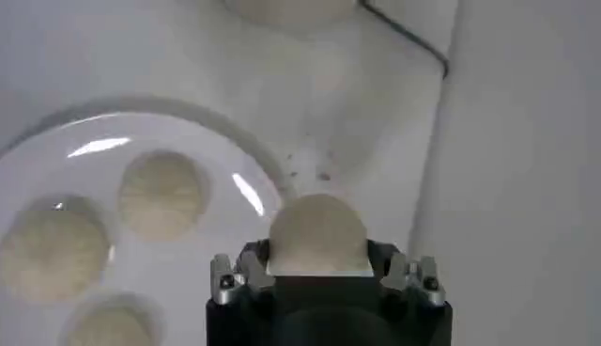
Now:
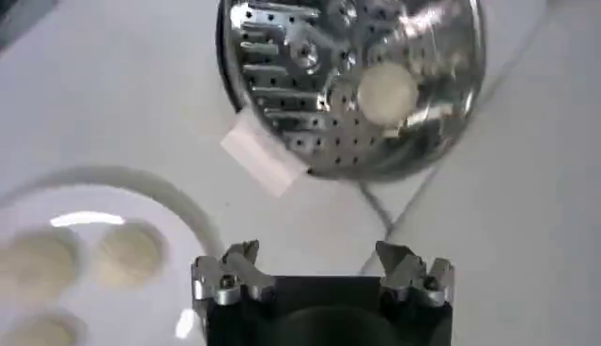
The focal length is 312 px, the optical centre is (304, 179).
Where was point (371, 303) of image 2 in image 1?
on the gripper
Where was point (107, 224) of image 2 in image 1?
[117, 167]
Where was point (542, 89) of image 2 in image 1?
out of view
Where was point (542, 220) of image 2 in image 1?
out of view
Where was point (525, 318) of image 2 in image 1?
out of view
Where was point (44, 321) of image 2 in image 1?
[99, 313]
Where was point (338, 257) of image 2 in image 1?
[404, 119]
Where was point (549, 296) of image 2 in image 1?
out of view
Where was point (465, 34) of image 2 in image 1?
out of view
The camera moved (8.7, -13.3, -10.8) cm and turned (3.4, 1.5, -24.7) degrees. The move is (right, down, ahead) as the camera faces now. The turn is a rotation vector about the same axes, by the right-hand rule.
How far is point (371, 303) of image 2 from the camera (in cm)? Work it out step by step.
Same point in image 1: it moves with the camera, so can't triangulate
Estimated depth ≈ 12.7 cm
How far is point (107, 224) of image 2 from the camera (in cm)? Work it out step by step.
Same point in image 1: (117, 167)
Lens distortion: small
Without the rotation = (117, 167) rotated by (-3.4, -1.5, 24.7) degrees = (126, 106)
Disparity in y = 106 - 224 = -118 px
Pixels from centre = 106 - 179 = -73 px
Depth = (focal length × move down - pixels from centre × move ahead) / disparity = (312 × (-13.3) - (-73) × (-10.8)) / (-118) = (-4149.6 - 788.4) / (-118) = -4938 / (-118) = 41.8 cm
